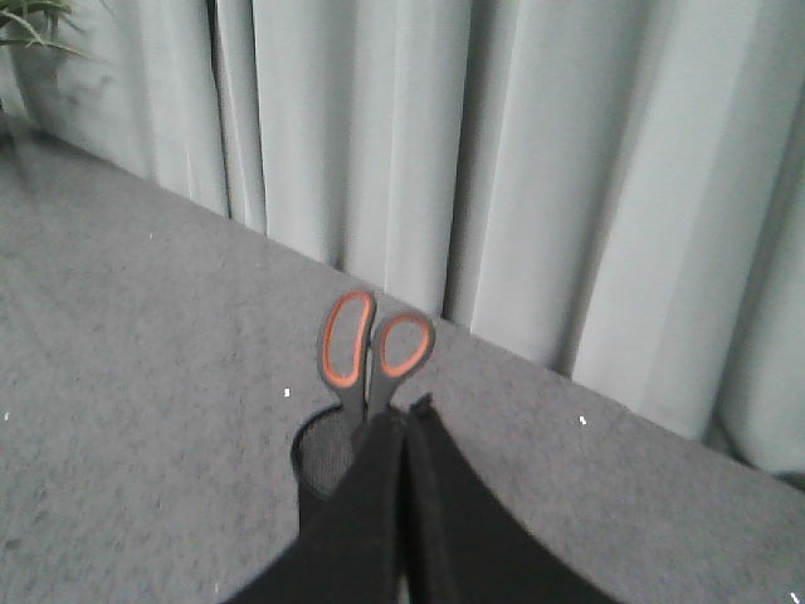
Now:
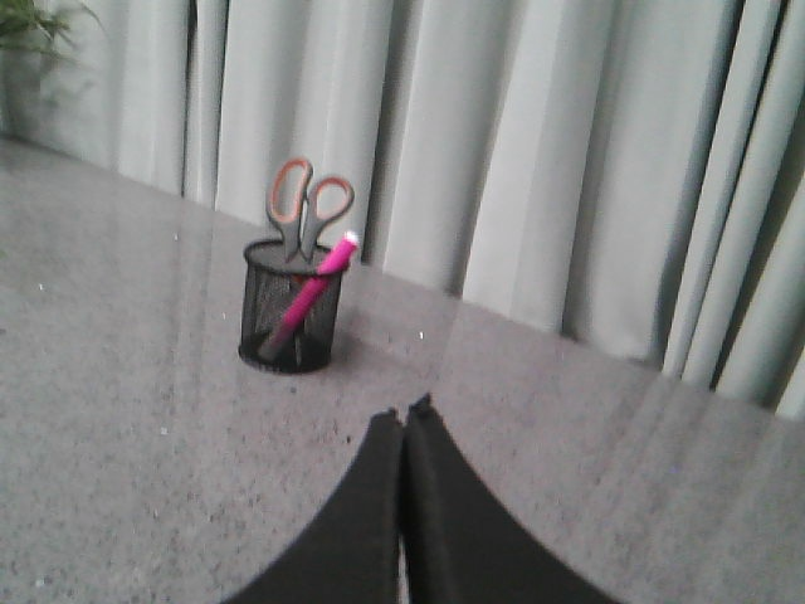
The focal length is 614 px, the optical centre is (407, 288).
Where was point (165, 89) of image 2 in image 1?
[192, 93]
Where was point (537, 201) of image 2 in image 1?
[688, 283]
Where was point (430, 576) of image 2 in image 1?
on the gripper
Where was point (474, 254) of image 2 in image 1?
[591, 329]
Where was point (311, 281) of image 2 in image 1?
hidden
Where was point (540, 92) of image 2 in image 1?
[702, 138]
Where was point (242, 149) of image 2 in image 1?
[288, 172]
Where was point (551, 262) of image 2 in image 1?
[702, 355]
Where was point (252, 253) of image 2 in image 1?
[301, 448]
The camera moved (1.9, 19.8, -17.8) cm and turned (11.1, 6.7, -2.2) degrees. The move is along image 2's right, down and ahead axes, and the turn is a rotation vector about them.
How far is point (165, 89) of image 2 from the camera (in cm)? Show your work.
Match in image 1: (192, 93)
Lens distortion: small
Corrected for the turn = (192, 93) rotated by (-11.1, -6.7, 2.2) degrees = (125, 202)
Disparity in y = 202 − 89 = 113 px
Pixels from centre = 202 − 288 = -86 px
Depth = (focal length × move down − pixels from centre × move ahead) ÷ disparity = (614 × 19.8 − (-86) × (-17.8)) ÷ 113 = (12157.2 − 1530.8) ÷ 113 = 10626.4 ÷ 113 = 94.0 cm
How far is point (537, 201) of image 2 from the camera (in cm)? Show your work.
Match in image 1: (688, 283)
Lens distortion: small
Corrected for the turn = (688, 283) rotated by (-11.1, -6.7, 2.2) degrees = (607, 410)
Disparity in y = 410 − 201 = 209 px
Pixels from centre = 410 − 288 = 122 px
Depth = (focal length × move down − pixels from centre × move ahead) ÷ disparity = (614 × 19.8 − 122 × (-17.8)) ÷ 209 = (12157.2 − (-2171.6)) ÷ 209 = 14328.8 ÷ 209 = 68.6 cm
